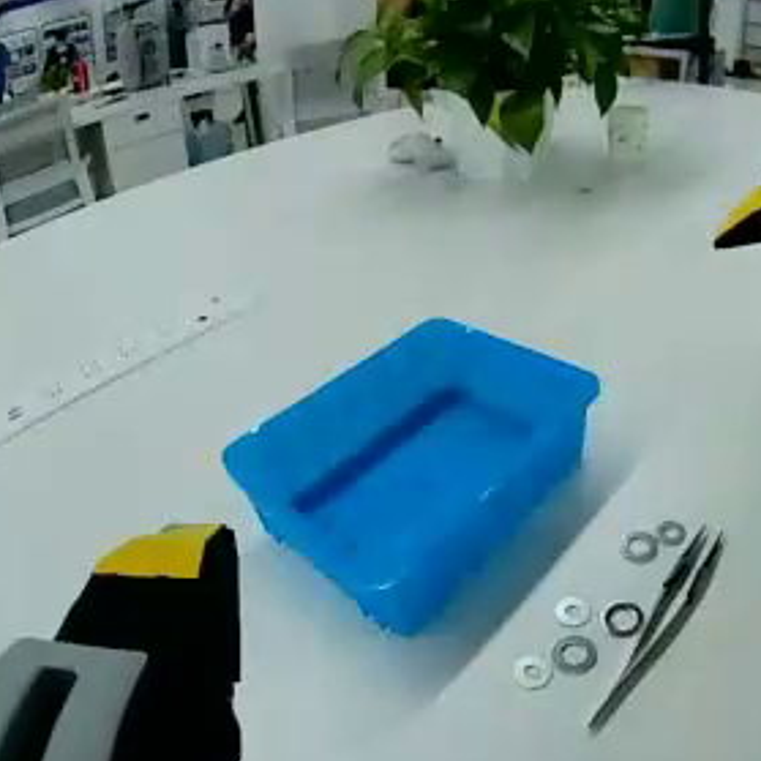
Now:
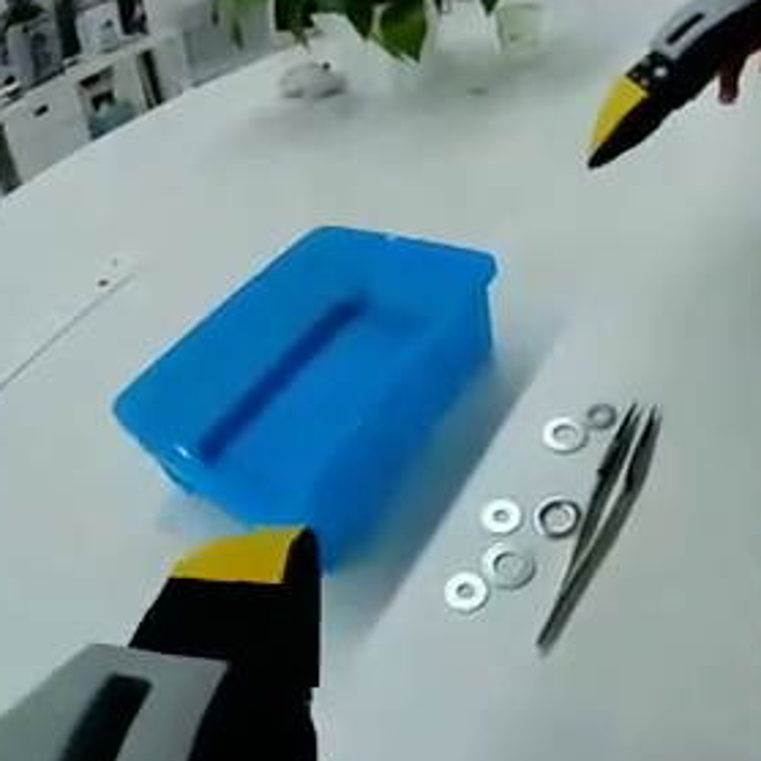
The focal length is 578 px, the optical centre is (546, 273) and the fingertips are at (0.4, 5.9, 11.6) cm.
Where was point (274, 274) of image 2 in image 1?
[387, 356]
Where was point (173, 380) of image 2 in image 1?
[282, 440]
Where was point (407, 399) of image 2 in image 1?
[504, 499]
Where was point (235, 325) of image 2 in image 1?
[347, 397]
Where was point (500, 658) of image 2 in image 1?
[556, 733]
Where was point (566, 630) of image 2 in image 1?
[616, 716]
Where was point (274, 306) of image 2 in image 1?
[383, 386]
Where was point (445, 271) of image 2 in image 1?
[552, 384]
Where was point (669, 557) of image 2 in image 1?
[718, 664]
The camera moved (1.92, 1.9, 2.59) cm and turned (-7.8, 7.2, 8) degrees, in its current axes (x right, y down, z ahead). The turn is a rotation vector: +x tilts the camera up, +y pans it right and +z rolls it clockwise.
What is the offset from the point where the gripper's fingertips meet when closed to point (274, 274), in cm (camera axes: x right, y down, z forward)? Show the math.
Same point in image 1: (387, 356)
Lens distortion: too large to triangulate
Estimated depth ≈ 28.7 cm
Right of the camera ≈ -14.6 cm
Down from the camera ≈ 0.0 cm
From the fingertips = (right, down, depth) − fingertips = (-14.6, 0.0, 28.7) − (0.4, 5.9, 11.6) = (-15.0, -5.9, 17.1) cm
If I closed now, would that point be between the fingertips? no
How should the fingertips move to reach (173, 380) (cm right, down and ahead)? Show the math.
Same point in image 1: (282, 440)
Lens distortion: too large to triangulate
Estimated depth ≈ 22.9 cm
Right of the camera ≈ -17.7 cm
Down from the camera ≈ 5.1 cm
From the fingertips = (right, down, depth) − fingertips = (-17.7, 5.1, 22.9) − (0.4, 5.9, 11.6) = (-18.1, -0.8, 11.3) cm
If I closed now, would that point be between the fingertips? no
